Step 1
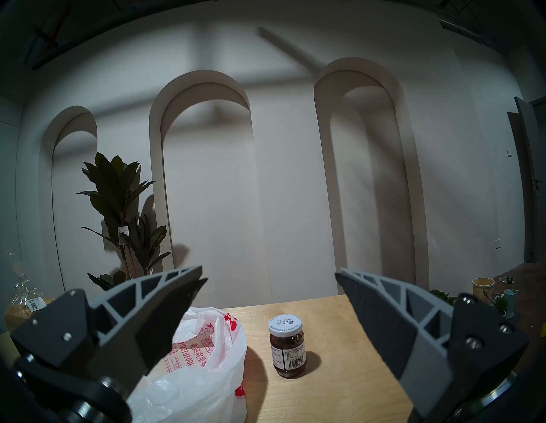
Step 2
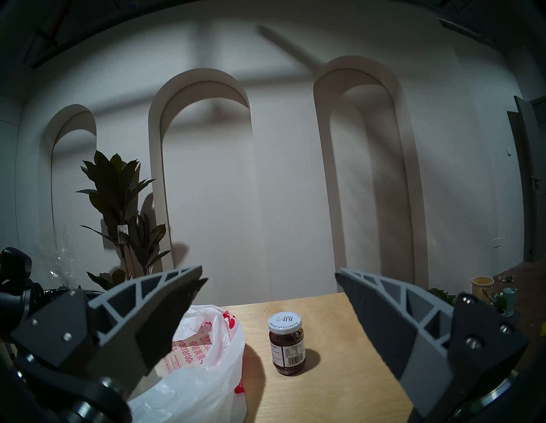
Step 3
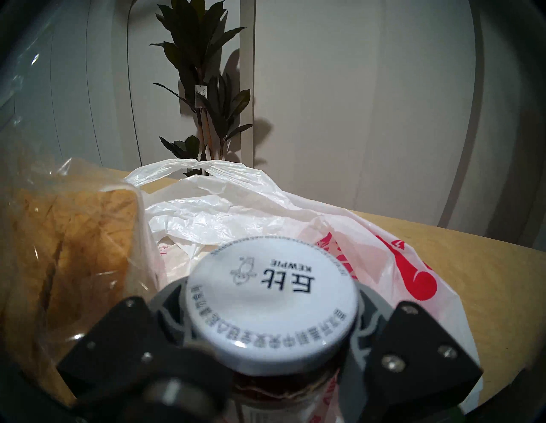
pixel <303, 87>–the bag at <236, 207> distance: 1.30 m
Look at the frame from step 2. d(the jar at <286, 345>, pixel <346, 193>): 1.58 m
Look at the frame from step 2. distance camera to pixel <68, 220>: 1.68 m
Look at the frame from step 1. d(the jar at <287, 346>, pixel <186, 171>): 1.67 m
